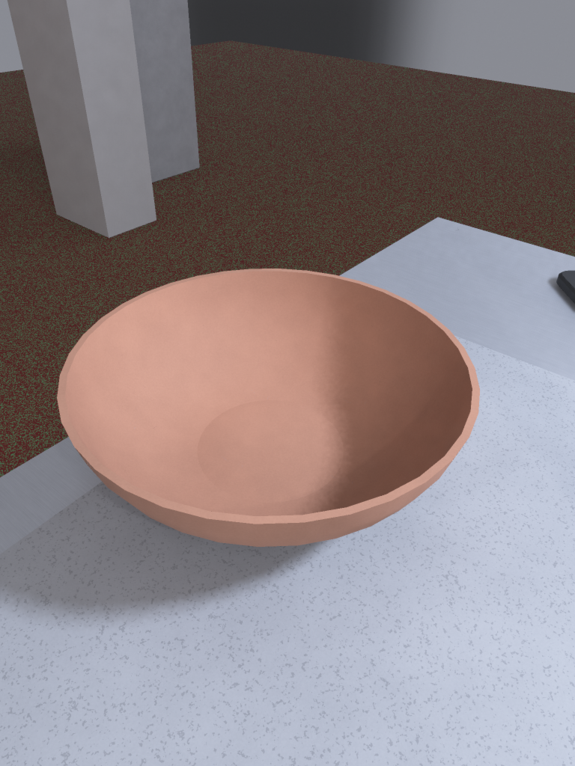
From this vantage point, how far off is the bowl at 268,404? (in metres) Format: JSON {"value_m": 0.303}
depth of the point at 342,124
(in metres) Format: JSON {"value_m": 3.201}
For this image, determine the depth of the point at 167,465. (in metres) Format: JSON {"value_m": 0.262}
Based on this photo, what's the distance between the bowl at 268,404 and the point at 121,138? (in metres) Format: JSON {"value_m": 1.802}
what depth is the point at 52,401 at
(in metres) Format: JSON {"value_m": 1.279}
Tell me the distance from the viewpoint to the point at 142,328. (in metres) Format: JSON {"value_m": 0.291}
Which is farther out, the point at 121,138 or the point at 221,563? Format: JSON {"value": "point at 121,138"}
